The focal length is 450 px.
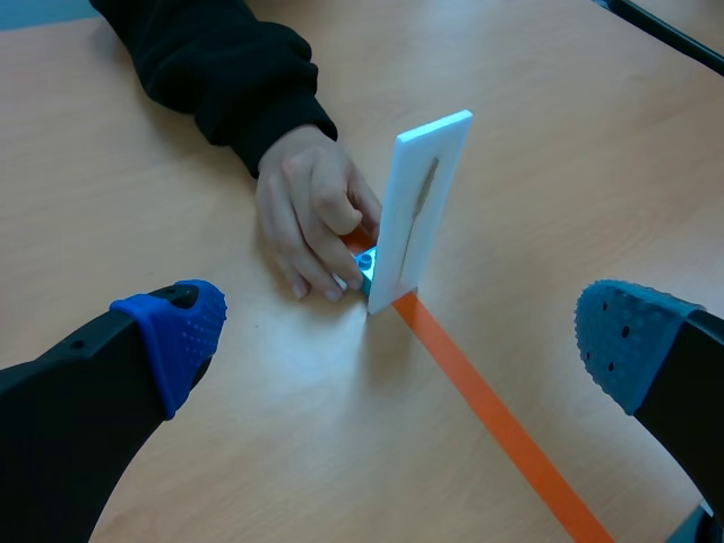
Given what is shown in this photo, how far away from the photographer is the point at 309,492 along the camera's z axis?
0.243 metres

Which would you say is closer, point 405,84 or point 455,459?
point 455,459

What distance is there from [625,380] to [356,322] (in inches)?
8.64

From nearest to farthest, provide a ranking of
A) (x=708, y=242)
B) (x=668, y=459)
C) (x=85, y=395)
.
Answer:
1. (x=85, y=395)
2. (x=668, y=459)
3. (x=708, y=242)

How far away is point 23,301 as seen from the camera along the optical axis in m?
0.285

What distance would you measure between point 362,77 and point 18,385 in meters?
0.458

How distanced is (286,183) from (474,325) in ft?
0.536

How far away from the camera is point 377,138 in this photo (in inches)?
16.07

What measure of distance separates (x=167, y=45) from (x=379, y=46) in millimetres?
233

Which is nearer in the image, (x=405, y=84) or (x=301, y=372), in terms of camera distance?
(x=301, y=372)

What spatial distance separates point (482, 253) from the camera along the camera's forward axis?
0.348 m

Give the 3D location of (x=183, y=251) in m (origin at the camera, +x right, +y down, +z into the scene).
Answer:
(-0.131, -0.021, 0.319)

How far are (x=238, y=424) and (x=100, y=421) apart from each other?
0.195 m

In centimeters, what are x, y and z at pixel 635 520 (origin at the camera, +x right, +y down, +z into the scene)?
(15.5, 13.9, 25.3)

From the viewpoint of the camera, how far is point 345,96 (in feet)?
1.433

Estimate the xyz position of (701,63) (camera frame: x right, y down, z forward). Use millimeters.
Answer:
(427, -275, 560)

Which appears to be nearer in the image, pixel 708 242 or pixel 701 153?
pixel 708 242

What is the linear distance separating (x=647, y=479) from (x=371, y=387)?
6.93 inches

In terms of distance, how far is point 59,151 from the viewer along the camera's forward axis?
35.9 centimetres

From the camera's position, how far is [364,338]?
0.298 m

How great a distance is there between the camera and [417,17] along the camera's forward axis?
21.11 inches

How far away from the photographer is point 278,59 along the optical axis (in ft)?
1.142

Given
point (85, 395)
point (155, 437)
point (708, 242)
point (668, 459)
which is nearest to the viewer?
point (85, 395)
